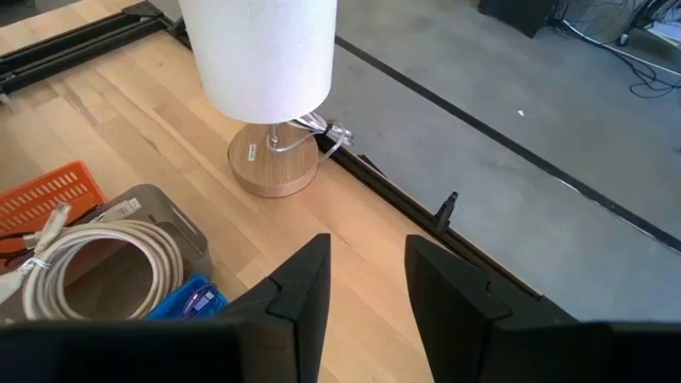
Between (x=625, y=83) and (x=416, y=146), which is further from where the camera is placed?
(x=625, y=83)

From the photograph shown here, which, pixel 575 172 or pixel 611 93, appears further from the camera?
pixel 611 93

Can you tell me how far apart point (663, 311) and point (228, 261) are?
1.785 metres

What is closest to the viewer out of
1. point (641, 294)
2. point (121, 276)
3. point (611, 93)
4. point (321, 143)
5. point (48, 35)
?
point (121, 276)

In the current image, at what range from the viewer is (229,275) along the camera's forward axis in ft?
1.527

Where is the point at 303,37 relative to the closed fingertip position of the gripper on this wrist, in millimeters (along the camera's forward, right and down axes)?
(215, -44, -161)

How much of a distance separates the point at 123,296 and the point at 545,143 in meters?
2.021

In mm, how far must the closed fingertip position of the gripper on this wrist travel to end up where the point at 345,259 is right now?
393

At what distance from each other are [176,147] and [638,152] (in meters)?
2.330

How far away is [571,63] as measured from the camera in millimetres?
2281

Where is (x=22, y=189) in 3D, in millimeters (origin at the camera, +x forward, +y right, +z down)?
(441, -407, 0)

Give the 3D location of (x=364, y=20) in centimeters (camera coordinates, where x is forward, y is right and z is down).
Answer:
(233.8, 17.3, -114.8)

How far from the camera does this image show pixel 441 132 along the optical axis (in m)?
1.819

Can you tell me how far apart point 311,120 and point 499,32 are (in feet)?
7.821

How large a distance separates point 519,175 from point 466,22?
131.9 centimetres

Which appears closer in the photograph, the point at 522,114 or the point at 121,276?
the point at 121,276

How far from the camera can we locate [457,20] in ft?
7.996

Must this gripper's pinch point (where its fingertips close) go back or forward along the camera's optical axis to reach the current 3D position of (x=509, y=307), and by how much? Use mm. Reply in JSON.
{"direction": "back", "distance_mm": 47}

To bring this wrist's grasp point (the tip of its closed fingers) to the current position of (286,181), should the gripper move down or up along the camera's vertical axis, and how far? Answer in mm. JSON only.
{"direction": "up", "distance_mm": 31}

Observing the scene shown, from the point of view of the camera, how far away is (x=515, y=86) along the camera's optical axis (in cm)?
209.3

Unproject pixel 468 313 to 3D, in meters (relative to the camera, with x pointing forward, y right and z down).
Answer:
(0.067, 0.025, 0.024)

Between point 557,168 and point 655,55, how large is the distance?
1492 millimetres

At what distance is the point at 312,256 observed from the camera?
0.281 ft

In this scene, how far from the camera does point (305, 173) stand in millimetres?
529

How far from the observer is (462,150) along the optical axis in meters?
1.767

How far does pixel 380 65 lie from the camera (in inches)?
81.83

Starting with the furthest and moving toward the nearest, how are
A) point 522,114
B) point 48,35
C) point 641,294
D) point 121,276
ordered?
point 522,114, point 641,294, point 48,35, point 121,276
